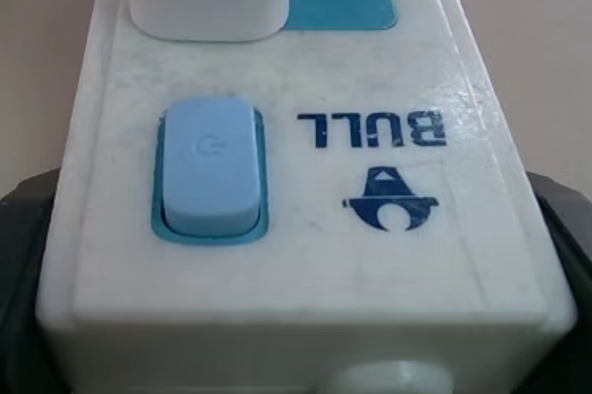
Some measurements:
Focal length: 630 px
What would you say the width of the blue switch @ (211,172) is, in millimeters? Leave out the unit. 11
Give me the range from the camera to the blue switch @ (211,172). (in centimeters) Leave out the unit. 7.3
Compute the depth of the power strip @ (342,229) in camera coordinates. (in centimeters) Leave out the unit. 7.1
